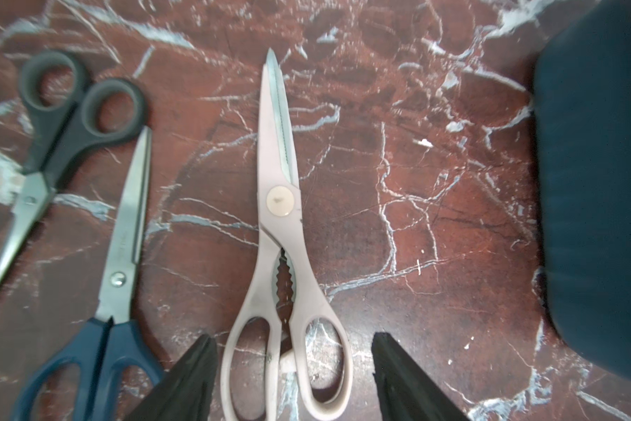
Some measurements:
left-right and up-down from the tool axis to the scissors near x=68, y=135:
11.9 centimetres to the left / 6.5 centimetres up
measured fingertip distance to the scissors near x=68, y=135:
15.0 centimetres
